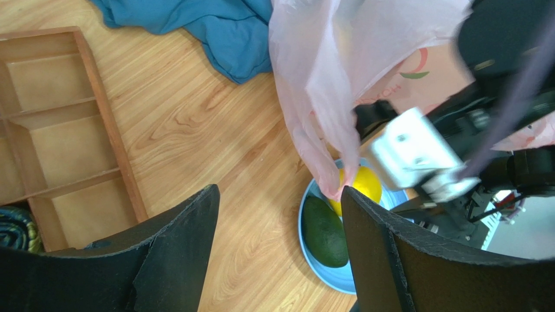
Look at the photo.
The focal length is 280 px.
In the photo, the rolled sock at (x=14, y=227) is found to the left of the gripper.
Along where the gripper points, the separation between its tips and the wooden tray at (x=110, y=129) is 141 mm.
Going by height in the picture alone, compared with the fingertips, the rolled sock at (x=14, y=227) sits lower.
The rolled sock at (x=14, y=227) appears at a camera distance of 264 mm.
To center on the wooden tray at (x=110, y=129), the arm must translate left.
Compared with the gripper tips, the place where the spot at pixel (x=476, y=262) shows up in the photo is lower.
